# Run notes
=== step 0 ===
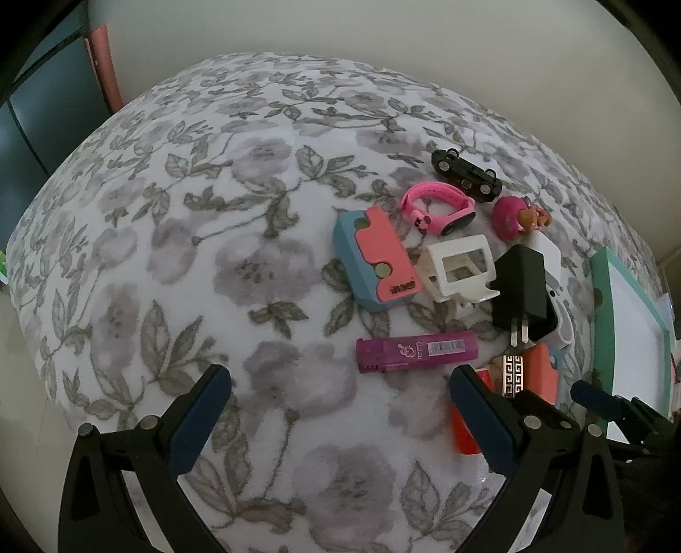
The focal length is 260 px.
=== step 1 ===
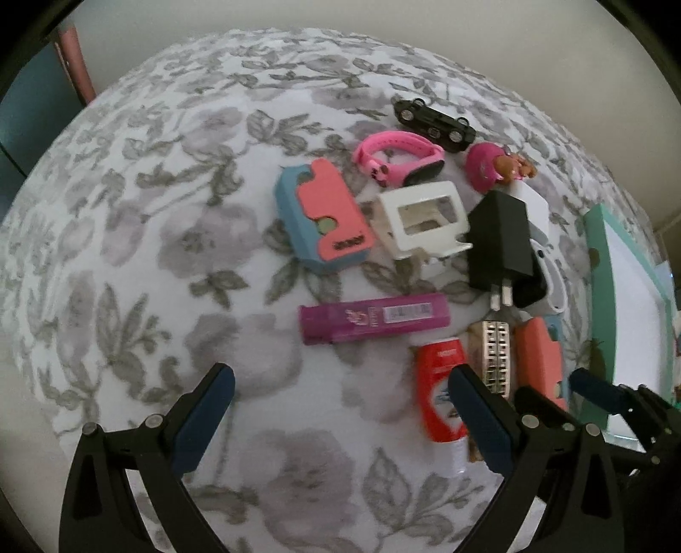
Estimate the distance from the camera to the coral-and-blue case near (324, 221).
13.8 cm
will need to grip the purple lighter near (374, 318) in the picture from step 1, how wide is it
1.9 cm
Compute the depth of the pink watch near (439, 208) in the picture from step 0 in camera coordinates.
21.1 cm
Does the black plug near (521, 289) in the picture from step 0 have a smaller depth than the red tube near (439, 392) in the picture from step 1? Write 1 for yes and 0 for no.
0
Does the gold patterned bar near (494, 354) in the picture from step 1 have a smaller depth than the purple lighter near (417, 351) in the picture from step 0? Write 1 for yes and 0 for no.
1
